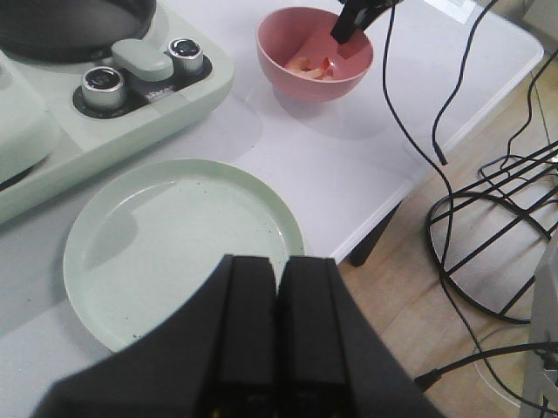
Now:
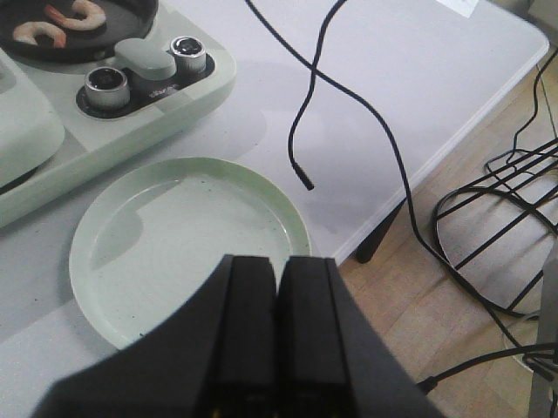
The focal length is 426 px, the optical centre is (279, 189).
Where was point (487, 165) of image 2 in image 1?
[481, 170]
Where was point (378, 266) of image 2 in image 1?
[372, 269]
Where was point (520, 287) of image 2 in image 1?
[512, 292]
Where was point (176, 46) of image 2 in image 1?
[174, 47]
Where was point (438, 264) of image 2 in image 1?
[431, 268]
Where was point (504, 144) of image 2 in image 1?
[498, 149]
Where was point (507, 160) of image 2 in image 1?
[501, 166]
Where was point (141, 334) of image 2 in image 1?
[135, 336]
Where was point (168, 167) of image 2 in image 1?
[164, 168]
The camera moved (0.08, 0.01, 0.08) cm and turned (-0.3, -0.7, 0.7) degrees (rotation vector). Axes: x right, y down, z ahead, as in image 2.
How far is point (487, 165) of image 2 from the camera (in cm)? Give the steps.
In image 1: (481, 170)
Lens distortion: small
Corrected for the turn = (481, 170) rotated by (0.3, 0.7, -0.7) degrees = (487, 165)
Parallax in x = 487 - 487 = 0 px, too small to triangulate
Estimated depth ≈ 164.0 cm
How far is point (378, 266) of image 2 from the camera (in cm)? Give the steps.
In image 1: (372, 269)
Lens distortion: small
Corrected for the turn = (372, 269) rotated by (0.3, 0.7, -0.7) degrees = (378, 266)
Parallax in x = 378 - 378 = 0 px, too small to triangulate
Estimated depth ≈ 129.1 cm
